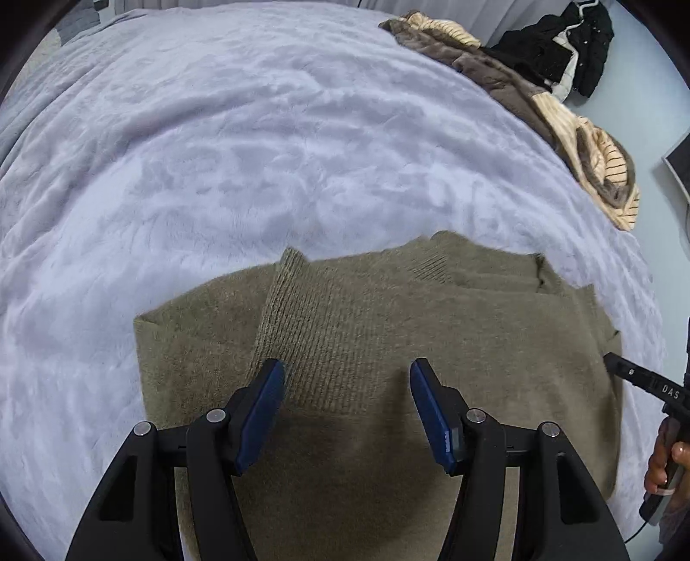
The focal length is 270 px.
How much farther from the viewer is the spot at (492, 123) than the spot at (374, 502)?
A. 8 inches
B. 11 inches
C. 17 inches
A.
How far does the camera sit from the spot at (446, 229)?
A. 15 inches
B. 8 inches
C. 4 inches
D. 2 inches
B.
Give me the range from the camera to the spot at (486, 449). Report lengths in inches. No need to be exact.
2 inches
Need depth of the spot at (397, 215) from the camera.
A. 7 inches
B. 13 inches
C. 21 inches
A.
